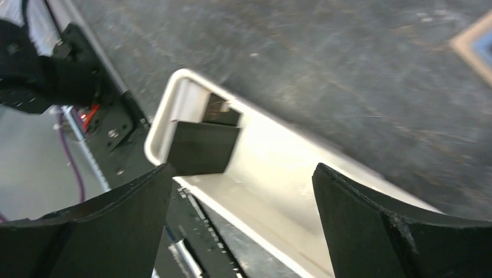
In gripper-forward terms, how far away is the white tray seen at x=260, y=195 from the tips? 1.6 inches
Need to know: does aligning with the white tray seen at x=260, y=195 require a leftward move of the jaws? no
